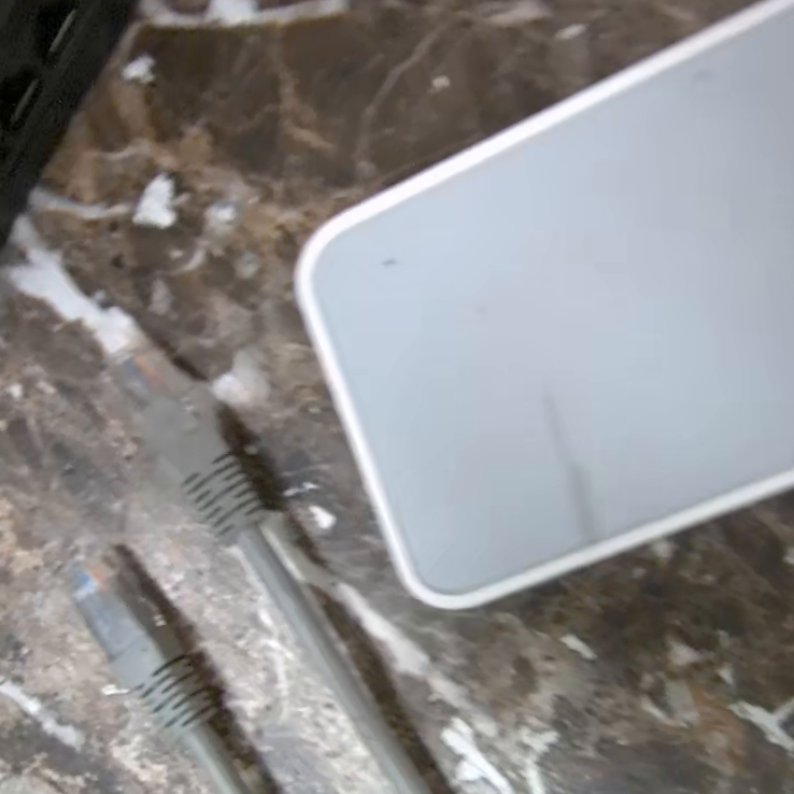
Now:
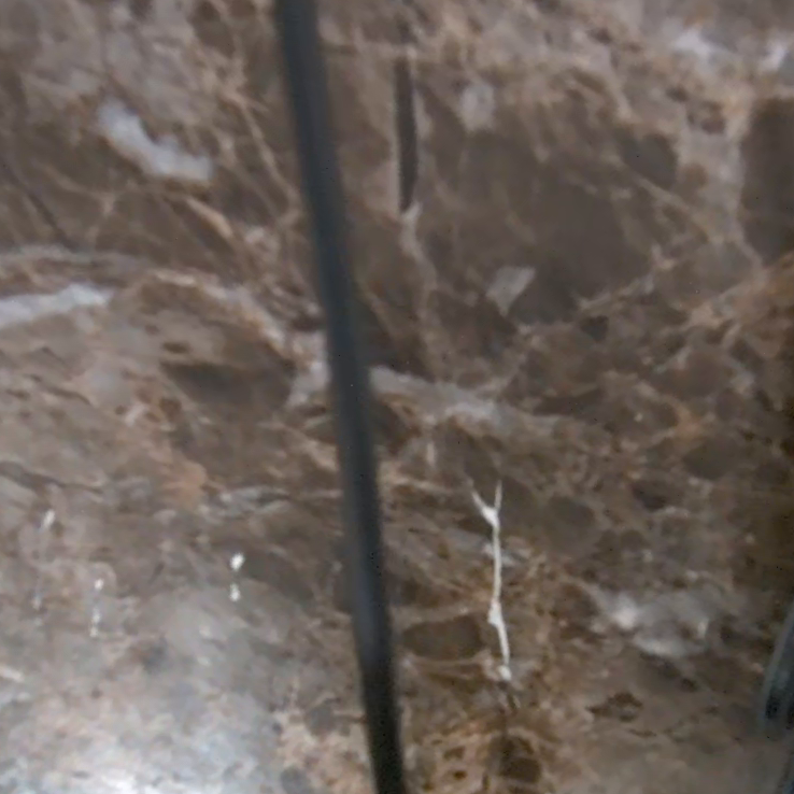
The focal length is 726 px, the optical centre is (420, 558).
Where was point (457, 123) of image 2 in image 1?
out of view
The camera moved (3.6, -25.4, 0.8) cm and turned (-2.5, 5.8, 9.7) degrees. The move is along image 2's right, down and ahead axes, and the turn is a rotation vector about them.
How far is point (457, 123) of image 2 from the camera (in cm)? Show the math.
In image 1: out of view, so can't triangulate
Estimated depth ~ 9.1 cm
